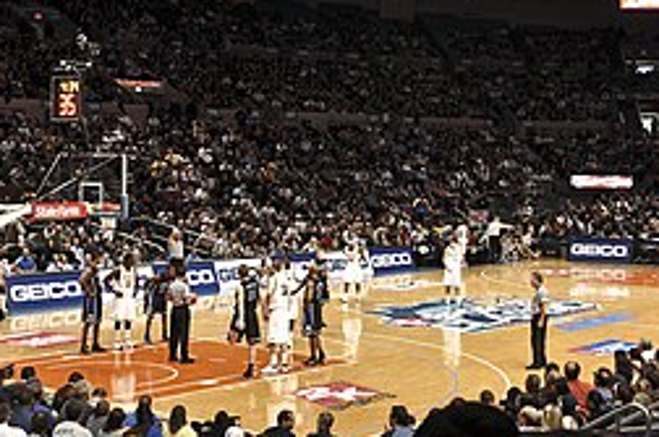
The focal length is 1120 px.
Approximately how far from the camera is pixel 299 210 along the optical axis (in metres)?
37.1

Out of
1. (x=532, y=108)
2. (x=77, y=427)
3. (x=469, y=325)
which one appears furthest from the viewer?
(x=532, y=108)

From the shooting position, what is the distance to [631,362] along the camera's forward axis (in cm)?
1436

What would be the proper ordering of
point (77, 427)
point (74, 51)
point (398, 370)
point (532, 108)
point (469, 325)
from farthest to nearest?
point (532, 108), point (74, 51), point (469, 325), point (398, 370), point (77, 427)

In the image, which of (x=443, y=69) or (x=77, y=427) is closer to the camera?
(x=77, y=427)

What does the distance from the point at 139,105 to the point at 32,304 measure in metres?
15.2

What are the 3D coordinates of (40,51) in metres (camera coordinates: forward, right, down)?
(39.35, -9.85, -5.77)

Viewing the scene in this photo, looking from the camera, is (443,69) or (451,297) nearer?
(451,297)

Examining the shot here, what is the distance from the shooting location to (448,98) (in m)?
46.9

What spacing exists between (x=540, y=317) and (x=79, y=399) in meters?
9.59

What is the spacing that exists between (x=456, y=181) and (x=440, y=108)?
541 cm

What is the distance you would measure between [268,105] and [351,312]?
17.9 m

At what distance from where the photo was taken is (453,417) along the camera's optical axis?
126 inches

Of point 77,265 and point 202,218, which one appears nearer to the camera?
point 77,265

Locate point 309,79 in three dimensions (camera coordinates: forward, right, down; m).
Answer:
(45.21, -0.76, -5.59)

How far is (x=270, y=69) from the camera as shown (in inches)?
1771

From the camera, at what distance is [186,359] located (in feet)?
68.1

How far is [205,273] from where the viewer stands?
29090 millimetres

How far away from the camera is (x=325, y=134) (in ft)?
140

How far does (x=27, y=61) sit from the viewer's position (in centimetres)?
3857

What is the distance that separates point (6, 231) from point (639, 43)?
34.9 meters

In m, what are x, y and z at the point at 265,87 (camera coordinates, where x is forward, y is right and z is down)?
(43.88, -2.46, -5.10)

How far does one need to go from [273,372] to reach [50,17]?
2598 centimetres
